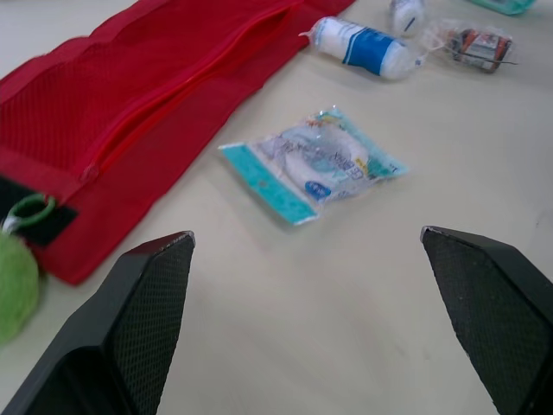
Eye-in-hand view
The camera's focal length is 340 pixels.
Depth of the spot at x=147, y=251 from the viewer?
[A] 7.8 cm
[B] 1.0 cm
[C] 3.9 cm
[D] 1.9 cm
[A]
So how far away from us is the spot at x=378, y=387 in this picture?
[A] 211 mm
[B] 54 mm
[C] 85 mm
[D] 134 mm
[D]
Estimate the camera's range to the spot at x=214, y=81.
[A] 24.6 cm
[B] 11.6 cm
[A]
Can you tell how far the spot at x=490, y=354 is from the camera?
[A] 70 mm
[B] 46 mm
[A]
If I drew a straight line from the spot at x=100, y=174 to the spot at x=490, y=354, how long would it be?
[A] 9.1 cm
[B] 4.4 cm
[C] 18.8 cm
[C]
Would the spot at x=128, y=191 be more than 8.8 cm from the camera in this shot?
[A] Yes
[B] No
[A]
